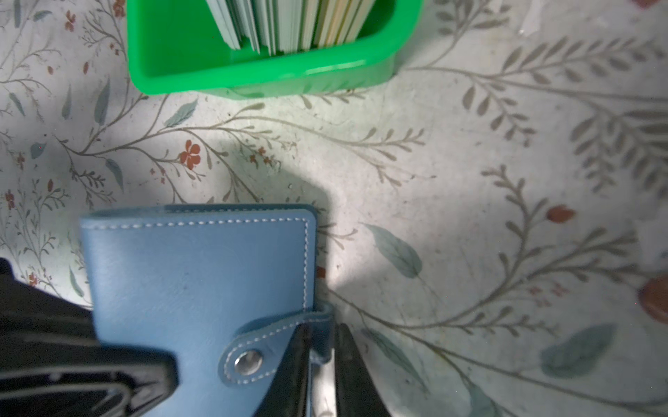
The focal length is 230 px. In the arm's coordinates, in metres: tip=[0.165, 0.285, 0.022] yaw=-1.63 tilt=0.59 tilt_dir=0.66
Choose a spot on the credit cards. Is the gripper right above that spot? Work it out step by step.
Credit cards: at (288, 21)
Spot straight below the gripper: (321, 335)
Gap right in the image ≈ -0.003 m
Gap up in the image ≈ 0.107 m
Image right, in the arm's axes = (cos(yaw), sin(yaw)) = (cos(-1.63), sin(-1.63)) = (-0.059, -0.998)
Image up, in the arm's axes = (-sin(yaw), cos(yaw)) = (0.998, -0.059)
Move = gap right * image right + gap up * image up = -0.003 * (-0.059, -0.998) + 0.107 * (0.998, -0.059) = (0.107, -0.003) m
New position = tip + move = (0.165, 0.285) + (0.107, -0.003) = (0.272, 0.282) m
Distance to move = sqrt(0.107^2 + (-0.003)^2) = 0.107 m
Lined up (within 0.02 m)? 0.107 >= 0.02, so no
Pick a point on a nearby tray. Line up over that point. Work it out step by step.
Nearby tray: at (180, 54)
Spot straight below the gripper: (321, 335)
Gap right in the image ≈ -0.049 m
Gap up in the image ≈ 0.105 m
Image right, in the arm's axes = (cos(yaw), sin(yaw)) = (cos(-1.63), sin(-1.63)) = (-0.059, -0.998)
Image up, in the arm's axes = (-sin(yaw), cos(yaw)) = (0.998, -0.059)
Move = gap right * image right + gap up * image up = -0.049 * (-0.059, -0.998) + 0.105 * (0.998, -0.059) = (0.108, 0.043) m
New position = tip + move = (0.165, 0.285) + (0.108, 0.043) = (0.273, 0.328) m
Distance to move = sqrt(0.108^2 + 0.043^2) = 0.116 m
Lined up before the move (within 0.02 m)? 0.116 >= 0.02, so no
